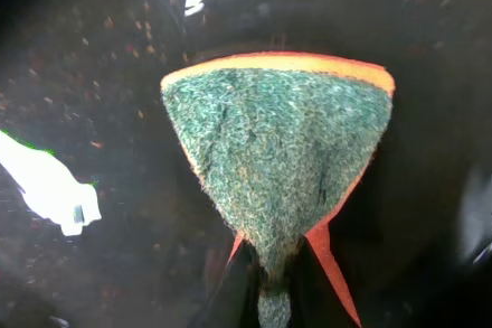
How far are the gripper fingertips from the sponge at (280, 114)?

3.7 centimeters.

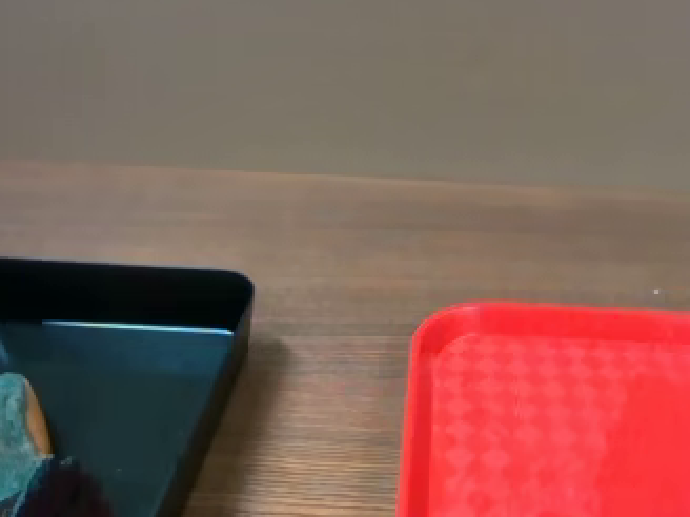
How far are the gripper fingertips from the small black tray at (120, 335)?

34.9 centimeters.

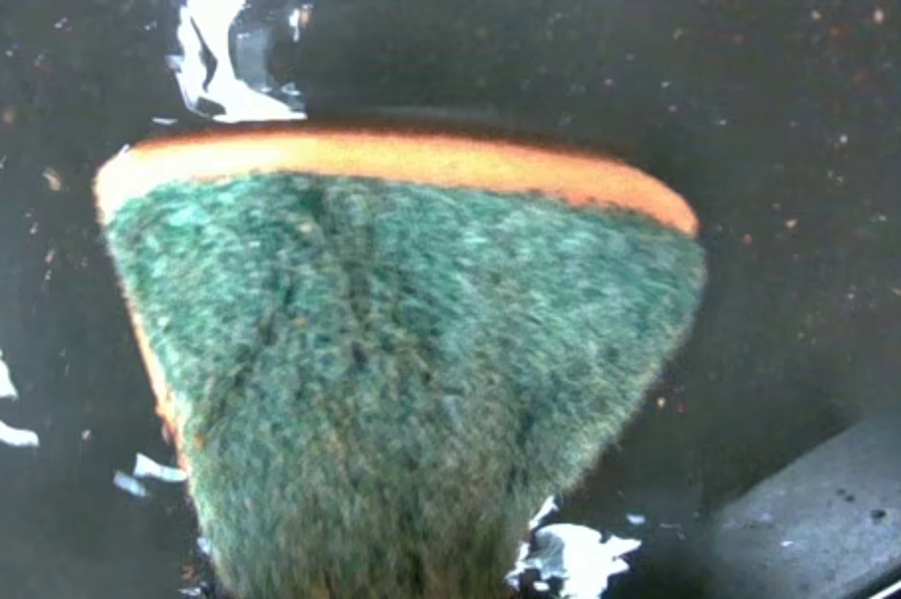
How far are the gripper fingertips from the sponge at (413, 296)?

4.6 centimeters.

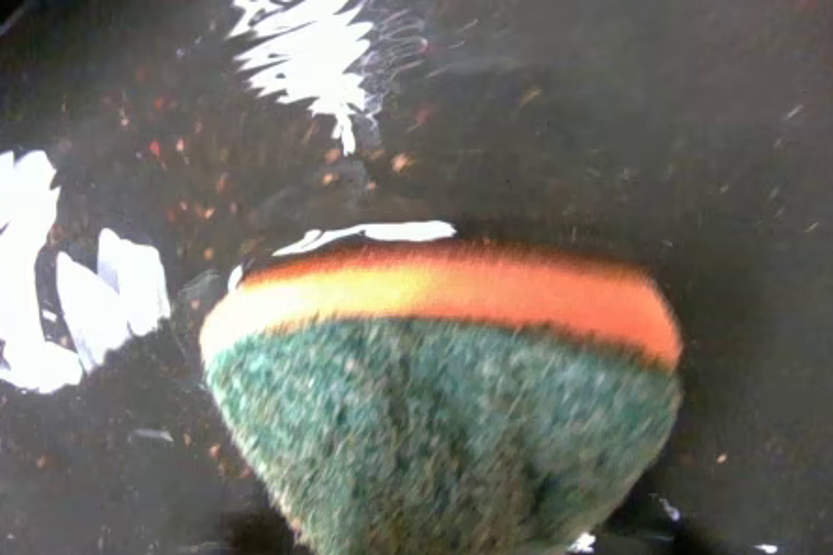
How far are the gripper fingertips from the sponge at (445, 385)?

3.8 centimeters.

